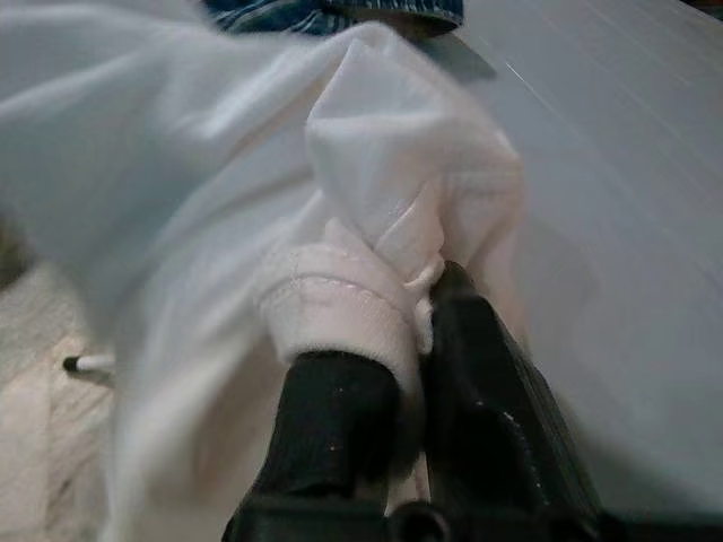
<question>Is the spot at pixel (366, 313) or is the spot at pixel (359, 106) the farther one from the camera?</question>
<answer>the spot at pixel (359, 106)</answer>
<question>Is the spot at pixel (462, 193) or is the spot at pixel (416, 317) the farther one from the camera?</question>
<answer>the spot at pixel (462, 193)</answer>
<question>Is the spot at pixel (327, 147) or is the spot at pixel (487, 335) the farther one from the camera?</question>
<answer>the spot at pixel (327, 147)</answer>
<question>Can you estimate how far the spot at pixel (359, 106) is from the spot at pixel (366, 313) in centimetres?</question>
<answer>about 5.4 centimetres</answer>
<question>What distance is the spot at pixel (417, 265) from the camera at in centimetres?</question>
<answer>about 7.5 centimetres</answer>
